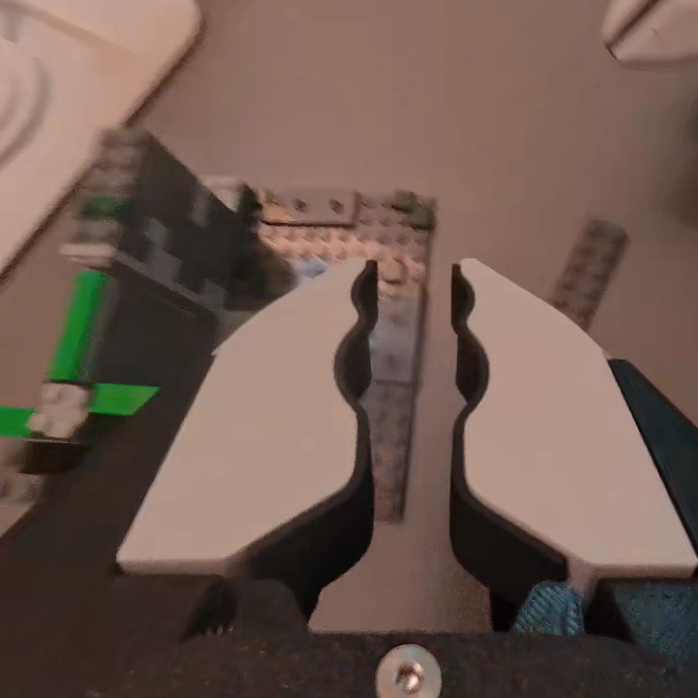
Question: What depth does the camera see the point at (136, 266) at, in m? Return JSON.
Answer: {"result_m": 0.181}

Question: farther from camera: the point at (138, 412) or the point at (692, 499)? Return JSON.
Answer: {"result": "point at (138, 412)"}

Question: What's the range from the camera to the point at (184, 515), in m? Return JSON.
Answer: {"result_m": 0.072}

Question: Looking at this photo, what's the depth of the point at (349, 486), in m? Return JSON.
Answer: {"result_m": 0.074}

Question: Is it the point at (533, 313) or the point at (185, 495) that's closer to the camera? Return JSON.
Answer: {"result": "point at (185, 495)"}

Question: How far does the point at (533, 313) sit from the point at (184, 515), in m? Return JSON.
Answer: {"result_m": 0.069}

